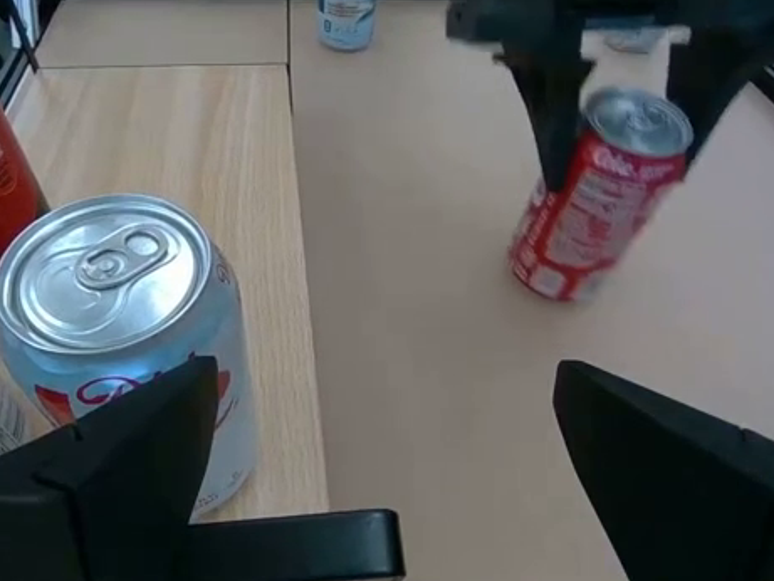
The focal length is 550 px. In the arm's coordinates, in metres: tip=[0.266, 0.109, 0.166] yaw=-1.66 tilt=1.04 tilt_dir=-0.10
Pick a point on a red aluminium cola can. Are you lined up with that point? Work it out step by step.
Red aluminium cola can: at (598, 190)
Spot straight below the gripper: (350, 573)
Error right in the picture ≈ 0.130 m
Error up in the picture ≈ 0.170 m
Picture right, in the arm's axes = (cos(yaw), sin(yaw)) = (cos(-1.66), sin(-1.66)) = (-0.089, -0.996)
Picture up, in the arm's axes = (-sin(yaw), cos(yaw)) = (0.996, -0.089)
Move = error right * picture right + error up * picture up = 0.130 * (-0.089, -0.996) + 0.170 * (0.996, -0.089) = (0.158, -0.145) m
Goal = tip + move = (0.266, 0.109) + (0.158, -0.145) = (0.424, -0.036) m
Distance to move = sqrt(0.158^2 + (-0.145)^2) = 0.214 m
Lined up (within 0.02 m)? 0.214 >= 0.02, so no
